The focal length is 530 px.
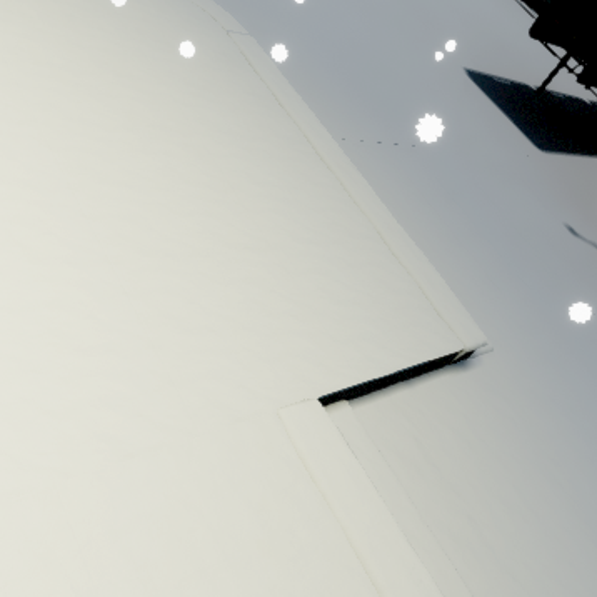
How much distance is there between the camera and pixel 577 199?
9.16m

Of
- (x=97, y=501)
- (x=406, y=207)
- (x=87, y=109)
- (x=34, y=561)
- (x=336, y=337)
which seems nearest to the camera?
(x=34, y=561)

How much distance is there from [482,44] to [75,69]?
1110cm

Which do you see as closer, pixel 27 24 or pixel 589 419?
pixel 27 24

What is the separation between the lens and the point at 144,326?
120 inches

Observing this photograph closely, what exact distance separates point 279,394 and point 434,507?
1.36 m

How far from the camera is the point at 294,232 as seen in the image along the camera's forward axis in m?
4.33

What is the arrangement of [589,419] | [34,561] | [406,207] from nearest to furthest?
[34,561] → [589,419] → [406,207]

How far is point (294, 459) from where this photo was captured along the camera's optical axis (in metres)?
2.88

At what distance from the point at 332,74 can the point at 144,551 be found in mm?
6883

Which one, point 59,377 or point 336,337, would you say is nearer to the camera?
point 59,377

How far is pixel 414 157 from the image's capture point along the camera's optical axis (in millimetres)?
7125

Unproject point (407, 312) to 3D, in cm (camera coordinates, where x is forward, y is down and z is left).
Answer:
(432, 14, -87)

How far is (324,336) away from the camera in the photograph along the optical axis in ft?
12.0

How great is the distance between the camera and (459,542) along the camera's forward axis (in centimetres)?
334

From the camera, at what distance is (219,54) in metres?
5.82

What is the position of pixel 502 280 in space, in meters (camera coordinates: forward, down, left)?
(6.07, -0.15, -2.27)

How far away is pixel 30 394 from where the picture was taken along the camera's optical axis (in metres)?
2.46

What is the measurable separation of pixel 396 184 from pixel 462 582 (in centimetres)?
448

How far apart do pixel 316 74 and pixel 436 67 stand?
12.2 ft

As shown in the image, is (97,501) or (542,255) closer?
(97,501)

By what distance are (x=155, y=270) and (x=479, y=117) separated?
7.76 m

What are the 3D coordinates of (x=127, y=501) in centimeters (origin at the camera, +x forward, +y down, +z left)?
(232, 93, 78)
